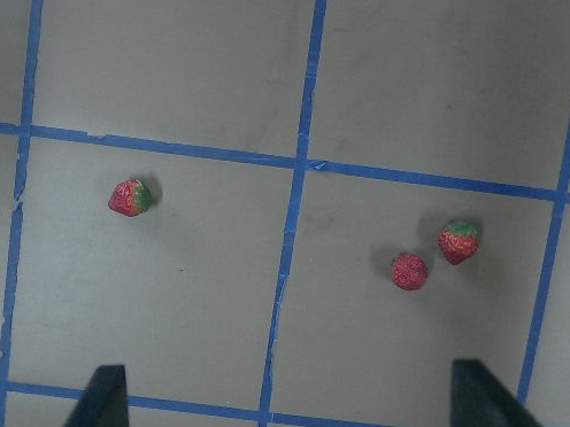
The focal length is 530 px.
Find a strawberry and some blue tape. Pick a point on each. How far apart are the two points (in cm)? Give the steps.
Strawberry: pixel (459, 238), depth: about 45.3 cm
Blue tape: pixel (43, 132), depth: about 46.6 cm
Offset across the image: about 36.9 cm
Depth offset = 46.6 - 45.3 = 1.3 cm
Total distance = sqrt(offset across the image^2 + depth offset^2) = sqrt(36.9^2 + 1.3^2) = 36.9 cm
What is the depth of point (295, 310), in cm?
48.5
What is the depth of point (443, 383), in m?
0.493
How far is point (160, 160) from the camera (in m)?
0.470
